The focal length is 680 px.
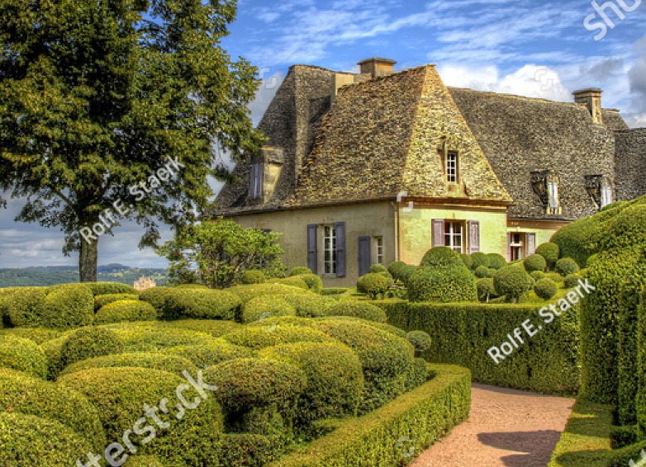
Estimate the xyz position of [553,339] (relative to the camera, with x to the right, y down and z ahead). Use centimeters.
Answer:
(497, 229, 1431)

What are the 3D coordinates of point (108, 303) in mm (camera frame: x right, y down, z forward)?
(-4510, 1488, 15170)

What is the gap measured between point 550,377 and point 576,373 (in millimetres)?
600

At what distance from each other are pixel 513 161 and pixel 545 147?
2.37 meters

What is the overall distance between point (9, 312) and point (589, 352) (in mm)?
10910

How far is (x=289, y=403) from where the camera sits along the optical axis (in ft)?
25.4

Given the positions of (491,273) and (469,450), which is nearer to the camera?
(469,450)

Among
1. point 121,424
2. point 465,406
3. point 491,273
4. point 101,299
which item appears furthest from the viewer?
point 491,273

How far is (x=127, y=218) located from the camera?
23620mm

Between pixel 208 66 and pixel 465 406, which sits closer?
pixel 465 406

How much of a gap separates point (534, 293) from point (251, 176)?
1610 centimetres

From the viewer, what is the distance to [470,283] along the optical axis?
56.6ft

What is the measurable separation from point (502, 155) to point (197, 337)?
25.5 m

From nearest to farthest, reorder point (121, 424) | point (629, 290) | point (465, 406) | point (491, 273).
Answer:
point (121, 424)
point (629, 290)
point (465, 406)
point (491, 273)

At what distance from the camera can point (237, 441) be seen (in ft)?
21.3

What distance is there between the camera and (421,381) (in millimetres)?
11485

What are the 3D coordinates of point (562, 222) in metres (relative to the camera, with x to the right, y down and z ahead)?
(11.02, -0.51, 30.37)

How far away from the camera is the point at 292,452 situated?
23.1ft

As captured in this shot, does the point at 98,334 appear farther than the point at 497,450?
No

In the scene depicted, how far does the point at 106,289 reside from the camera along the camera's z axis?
18361 mm

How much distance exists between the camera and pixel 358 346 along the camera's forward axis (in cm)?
989

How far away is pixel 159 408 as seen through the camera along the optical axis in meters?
5.88

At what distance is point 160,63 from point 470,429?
16.1 meters
